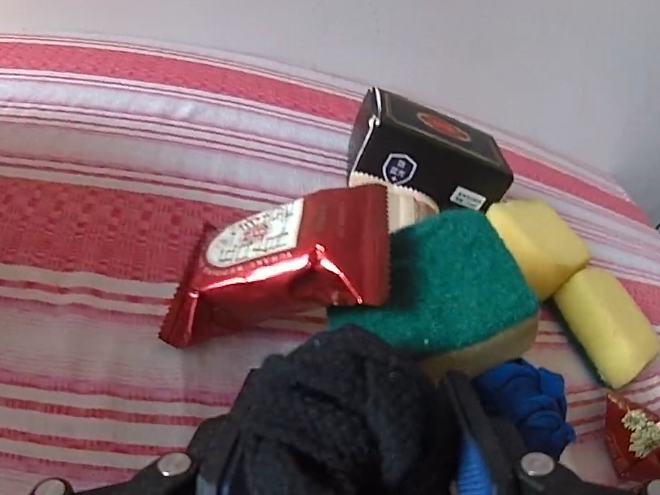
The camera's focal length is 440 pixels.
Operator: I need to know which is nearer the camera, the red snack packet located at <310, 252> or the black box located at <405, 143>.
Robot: the red snack packet
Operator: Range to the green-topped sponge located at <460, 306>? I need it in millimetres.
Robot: 122 millimetres
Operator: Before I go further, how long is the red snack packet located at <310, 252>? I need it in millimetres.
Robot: 71 millimetres
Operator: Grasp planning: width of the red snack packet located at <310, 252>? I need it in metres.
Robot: 0.04 metres
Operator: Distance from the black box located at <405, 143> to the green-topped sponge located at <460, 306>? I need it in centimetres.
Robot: 13 centimetres
